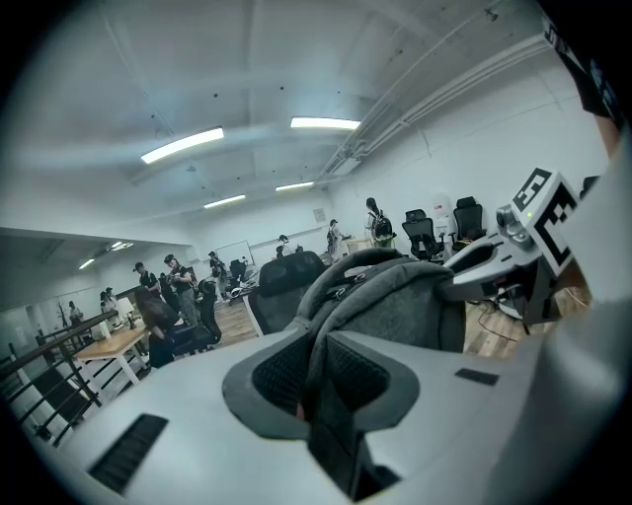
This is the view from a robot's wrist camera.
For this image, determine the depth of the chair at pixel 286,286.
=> 73.3 cm
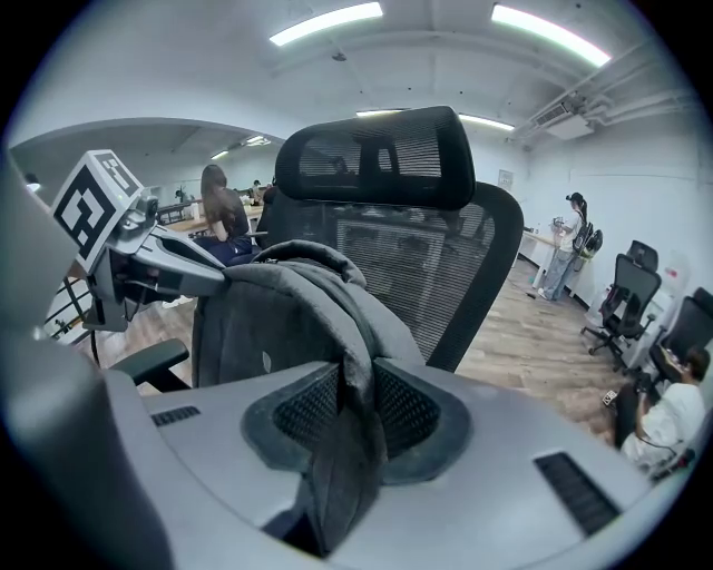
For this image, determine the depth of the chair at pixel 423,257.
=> 26.1 cm
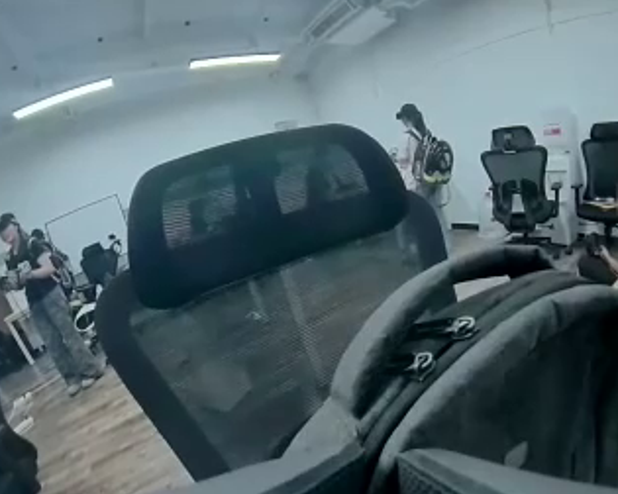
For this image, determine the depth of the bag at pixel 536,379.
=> 9.8 cm
